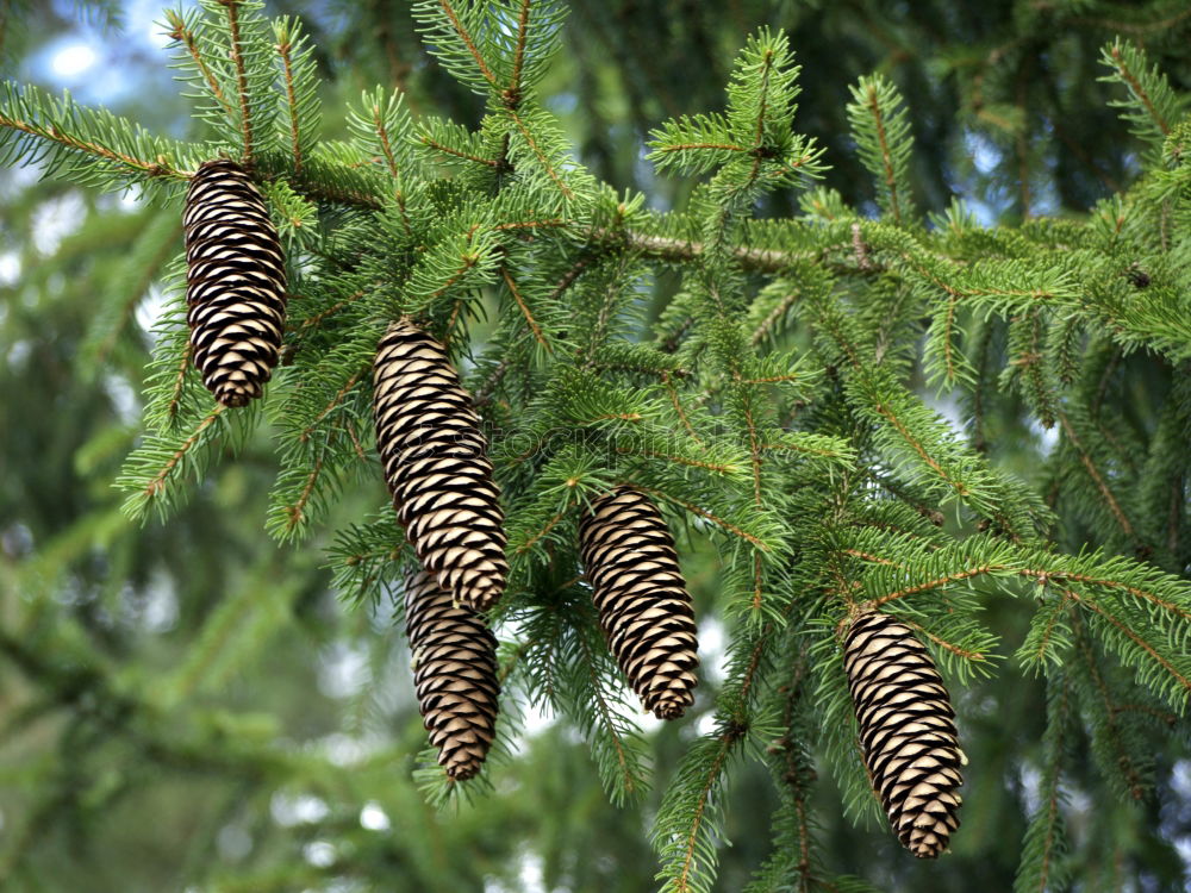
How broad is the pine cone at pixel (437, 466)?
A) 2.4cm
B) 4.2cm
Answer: B)
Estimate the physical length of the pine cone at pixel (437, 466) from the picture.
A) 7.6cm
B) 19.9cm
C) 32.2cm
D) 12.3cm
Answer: D)
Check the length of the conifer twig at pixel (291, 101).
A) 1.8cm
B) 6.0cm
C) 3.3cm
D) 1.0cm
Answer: B)
